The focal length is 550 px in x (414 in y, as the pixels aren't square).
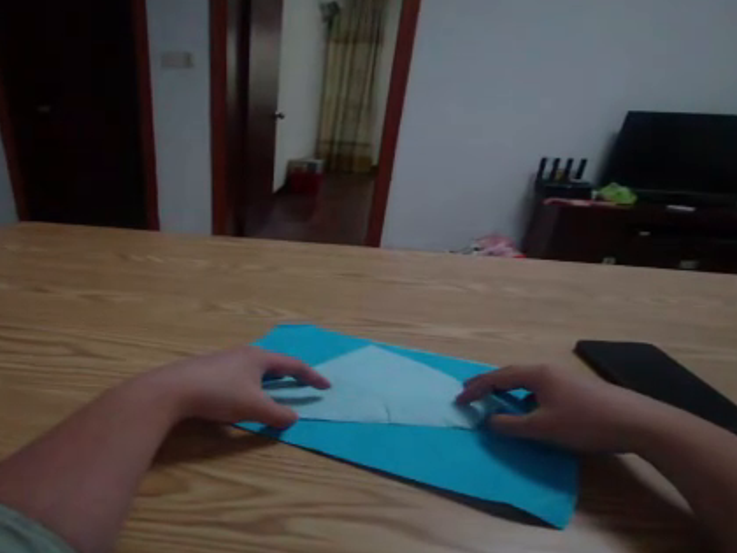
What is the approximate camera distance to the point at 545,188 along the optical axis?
99.30 inches

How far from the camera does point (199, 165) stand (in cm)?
254.6

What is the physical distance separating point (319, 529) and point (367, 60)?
6.255 metres

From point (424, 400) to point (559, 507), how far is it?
135 mm

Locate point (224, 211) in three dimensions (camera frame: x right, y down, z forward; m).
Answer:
(-0.749, -0.440, 2.754)

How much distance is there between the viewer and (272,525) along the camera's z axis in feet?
0.995

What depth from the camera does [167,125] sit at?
2.421m

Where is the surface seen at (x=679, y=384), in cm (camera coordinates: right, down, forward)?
(26.3, 12.6, 51.8)

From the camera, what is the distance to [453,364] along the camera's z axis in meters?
0.518

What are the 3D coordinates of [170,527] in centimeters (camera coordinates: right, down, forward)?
(-11.4, 19.1, 29.0)

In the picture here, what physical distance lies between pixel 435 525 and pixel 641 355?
0.359m

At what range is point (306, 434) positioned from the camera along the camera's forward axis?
1.285 feet

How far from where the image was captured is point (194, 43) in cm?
227.1

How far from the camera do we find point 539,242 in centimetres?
251.8

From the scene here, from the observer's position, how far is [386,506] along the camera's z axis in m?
0.331
